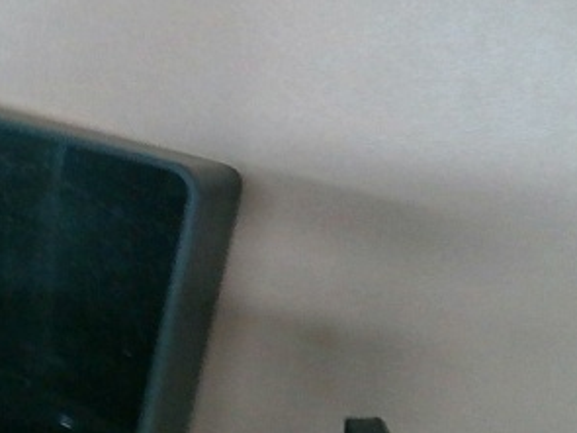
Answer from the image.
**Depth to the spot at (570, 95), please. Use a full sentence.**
The estimated depth of the spot at (570, 95) from the camera is 367 mm.

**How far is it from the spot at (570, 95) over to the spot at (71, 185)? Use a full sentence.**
The vector from the spot at (570, 95) to the spot at (71, 185) has a length of 265 mm.

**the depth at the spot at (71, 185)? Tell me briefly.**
The scene depth at the spot at (71, 185) is 430 mm.

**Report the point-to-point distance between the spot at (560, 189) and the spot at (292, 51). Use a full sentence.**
A string stretched from the spot at (560, 189) to the spot at (292, 51) would measure 144 mm.

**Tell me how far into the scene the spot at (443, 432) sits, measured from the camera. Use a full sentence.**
Looking through the camera, the spot at (443, 432) is about 401 mm away.

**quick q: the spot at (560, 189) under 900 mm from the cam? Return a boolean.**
true

